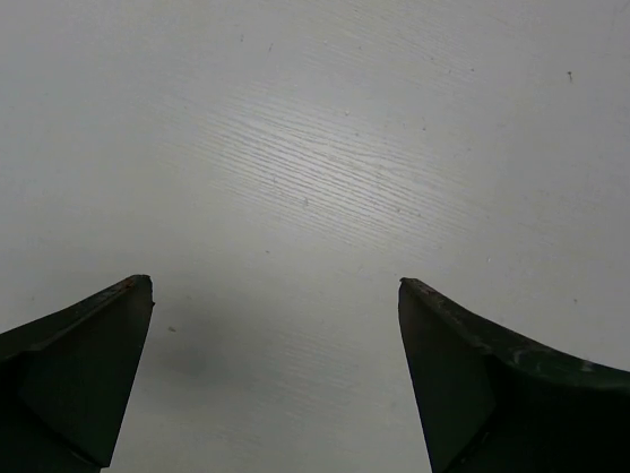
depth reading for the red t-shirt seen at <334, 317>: can't see any red t-shirt
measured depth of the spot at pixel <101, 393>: 11 cm
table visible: true
